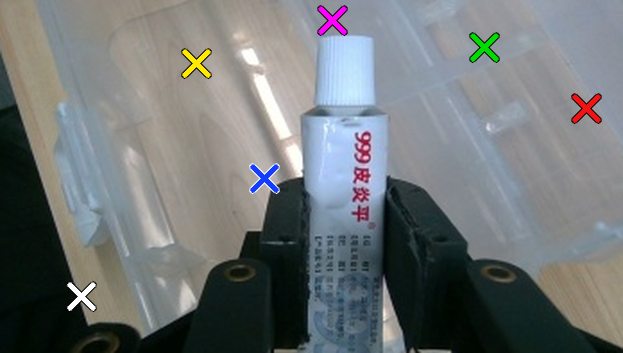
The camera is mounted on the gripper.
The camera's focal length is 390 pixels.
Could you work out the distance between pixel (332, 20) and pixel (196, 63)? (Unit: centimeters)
12.0 centimetres
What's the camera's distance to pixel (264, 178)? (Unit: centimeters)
29.3 centimetres
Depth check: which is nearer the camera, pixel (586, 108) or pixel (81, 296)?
Pixel (81, 296)
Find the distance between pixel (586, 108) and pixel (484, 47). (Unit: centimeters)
10.0 centimetres
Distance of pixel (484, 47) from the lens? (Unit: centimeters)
34.0 centimetres
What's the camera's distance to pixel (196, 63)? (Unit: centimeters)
31.6 centimetres
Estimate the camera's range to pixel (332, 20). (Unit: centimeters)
33.6 centimetres
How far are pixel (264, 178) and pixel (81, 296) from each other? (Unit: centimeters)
14.9 centimetres
